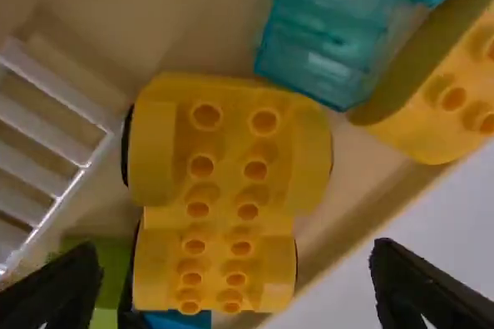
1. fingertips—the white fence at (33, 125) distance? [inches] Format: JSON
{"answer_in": 3.0}
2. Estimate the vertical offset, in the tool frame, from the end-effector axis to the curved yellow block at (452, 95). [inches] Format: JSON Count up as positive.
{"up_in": 1.7}
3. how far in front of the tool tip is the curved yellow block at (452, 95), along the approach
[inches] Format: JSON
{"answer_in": 0.8}
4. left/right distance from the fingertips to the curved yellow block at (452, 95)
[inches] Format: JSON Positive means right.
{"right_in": 2.5}
